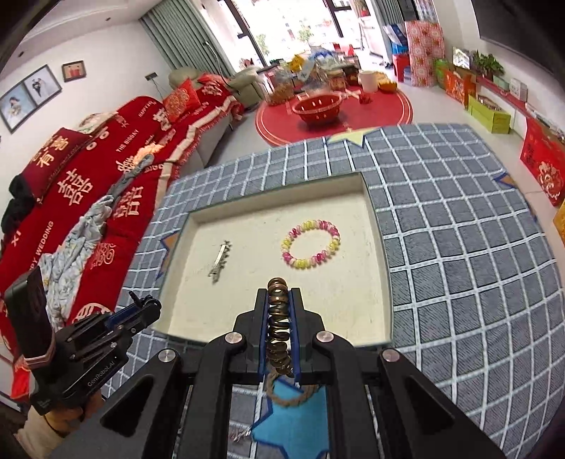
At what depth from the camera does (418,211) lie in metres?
0.231

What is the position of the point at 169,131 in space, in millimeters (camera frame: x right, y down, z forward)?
(-915, -939, 1522)

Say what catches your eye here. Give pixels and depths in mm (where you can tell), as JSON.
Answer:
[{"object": "silver hair pin", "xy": [219, 262], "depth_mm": 298}, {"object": "brown spiral hair tie", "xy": [278, 328]}, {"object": "shallow cream-lined tray", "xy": [379, 247], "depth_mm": 212}]

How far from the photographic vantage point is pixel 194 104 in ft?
5.391

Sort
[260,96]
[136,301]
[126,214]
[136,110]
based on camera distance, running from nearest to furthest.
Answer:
[136,301] → [126,214] → [136,110] → [260,96]

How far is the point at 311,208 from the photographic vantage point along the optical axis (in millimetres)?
296

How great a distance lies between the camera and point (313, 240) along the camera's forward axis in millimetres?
265

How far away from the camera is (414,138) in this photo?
30.3cm

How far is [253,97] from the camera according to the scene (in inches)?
79.59

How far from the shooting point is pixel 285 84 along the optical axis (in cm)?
89.8

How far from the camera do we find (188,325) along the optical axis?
263 mm

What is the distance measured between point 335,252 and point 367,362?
0.189m

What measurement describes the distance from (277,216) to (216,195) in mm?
171

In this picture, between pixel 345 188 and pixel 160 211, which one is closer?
pixel 345 188

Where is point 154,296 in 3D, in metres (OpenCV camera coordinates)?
(-0.212, 0.095, 0.325)

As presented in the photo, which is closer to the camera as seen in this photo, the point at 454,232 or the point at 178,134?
the point at 454,232

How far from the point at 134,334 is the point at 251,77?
2.500m

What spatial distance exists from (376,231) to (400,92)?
0.859m
